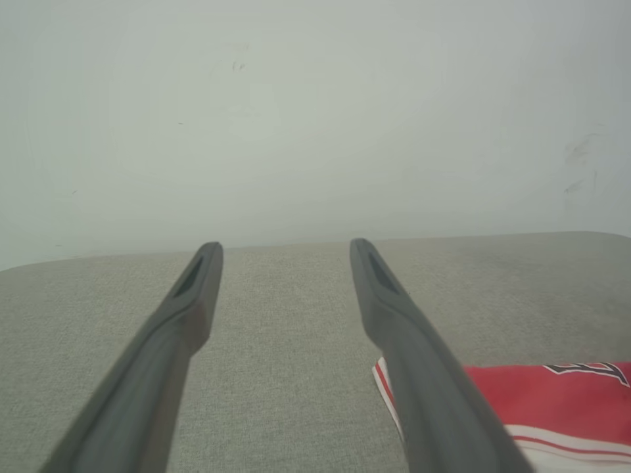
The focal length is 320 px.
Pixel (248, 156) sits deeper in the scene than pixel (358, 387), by 32cm.
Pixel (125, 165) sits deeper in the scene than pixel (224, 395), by 31cm.
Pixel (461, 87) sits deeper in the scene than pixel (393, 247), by 10cm.
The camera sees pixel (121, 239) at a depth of 63cm.
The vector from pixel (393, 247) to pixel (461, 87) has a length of 35cm.
